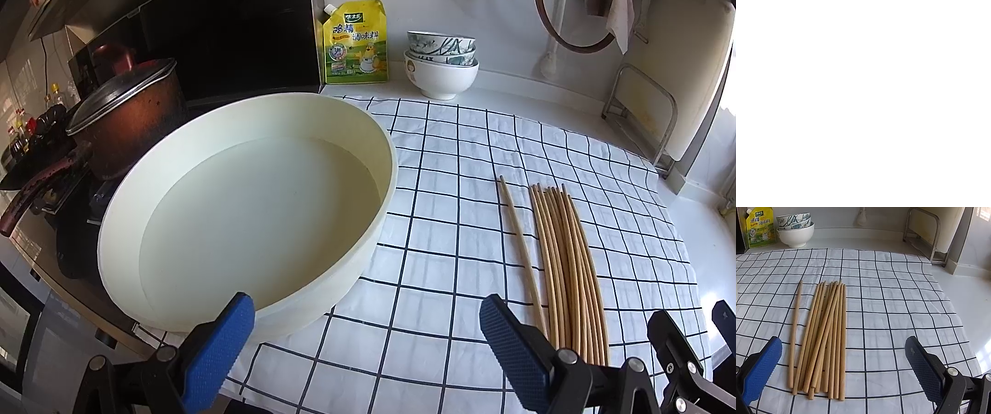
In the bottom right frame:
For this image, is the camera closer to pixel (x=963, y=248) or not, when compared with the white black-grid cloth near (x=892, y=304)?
No.
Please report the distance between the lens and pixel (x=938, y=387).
66 millimeters.
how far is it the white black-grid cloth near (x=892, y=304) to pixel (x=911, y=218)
420 millimeters.
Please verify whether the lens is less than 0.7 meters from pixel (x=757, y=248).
Yes.
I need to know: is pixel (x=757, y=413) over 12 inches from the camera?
No.
